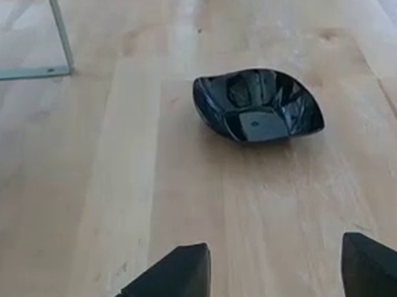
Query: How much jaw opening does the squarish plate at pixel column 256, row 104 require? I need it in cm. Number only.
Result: 8.5
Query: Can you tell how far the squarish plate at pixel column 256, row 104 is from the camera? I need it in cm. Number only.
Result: 34.4
